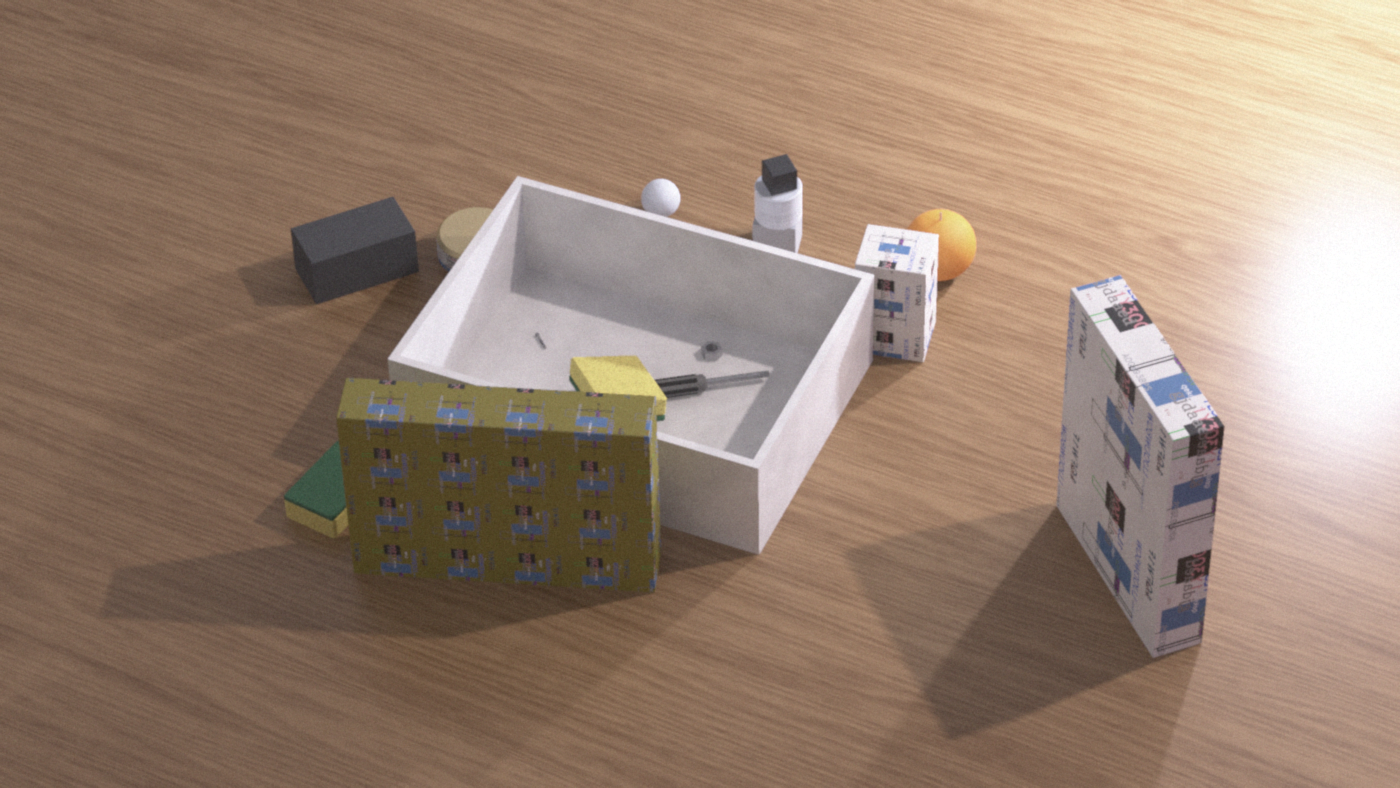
Question: Where along the depth axis is the box at (901, 289), counting from the camera?
Answer: Close to 400 cm.

Question: How far from the screwdriver at (700, 382) is the cube at (779, 174)?
Answer: Straight line: 25 cm.

Question: What's the range from the camera to the spot at pixel (45, 378)?
Answer: It's roughly 407 cm from the lens.

Question: Say how far the ball at (660, 197) is from the box at (901, 289).
Answer: approx 34 cm

